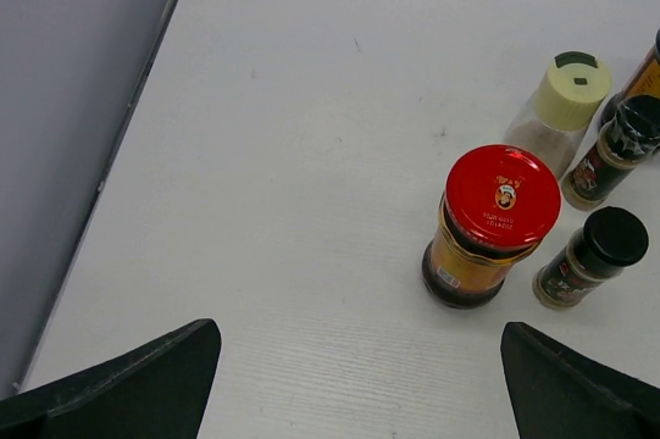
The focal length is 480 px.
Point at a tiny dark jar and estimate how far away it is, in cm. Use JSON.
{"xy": [611, 240], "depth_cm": 28.9}
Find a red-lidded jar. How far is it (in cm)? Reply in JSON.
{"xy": [500, 201], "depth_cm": 26.0}
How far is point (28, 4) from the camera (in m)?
0.364
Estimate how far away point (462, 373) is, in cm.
36.1
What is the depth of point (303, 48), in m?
0.467
